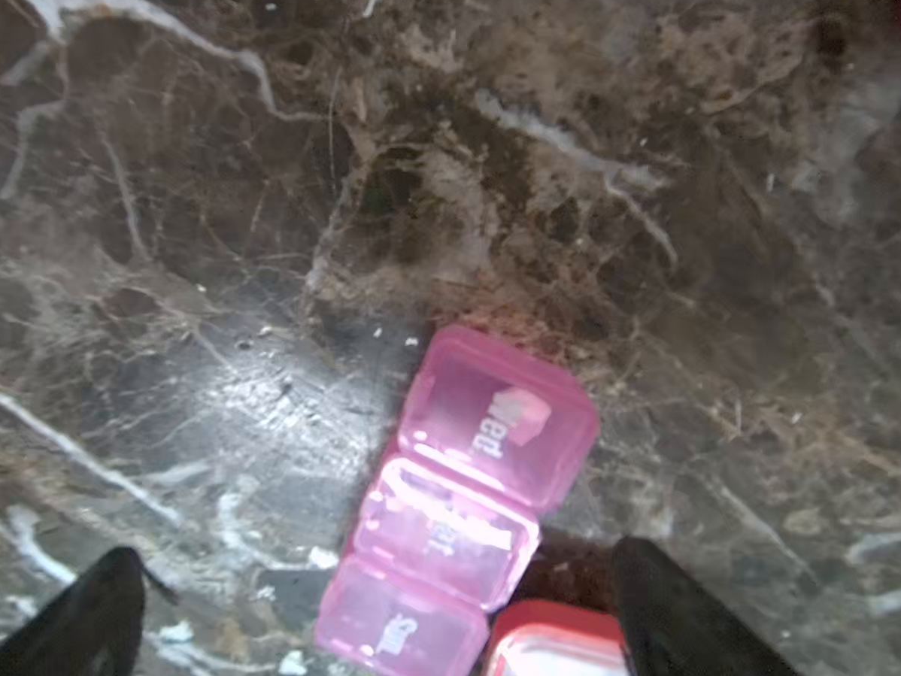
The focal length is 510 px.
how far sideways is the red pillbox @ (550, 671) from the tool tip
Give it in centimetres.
Right by 4.4 cm
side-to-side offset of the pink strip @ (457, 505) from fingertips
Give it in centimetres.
Right by 1.7 cm
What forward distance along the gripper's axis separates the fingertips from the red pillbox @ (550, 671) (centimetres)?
Approximately 1.3 cm
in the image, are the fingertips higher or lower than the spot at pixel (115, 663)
Higher
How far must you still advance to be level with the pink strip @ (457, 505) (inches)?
Approximately 0.9 in
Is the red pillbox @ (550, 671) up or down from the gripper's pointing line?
Down
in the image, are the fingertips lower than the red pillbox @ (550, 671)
No
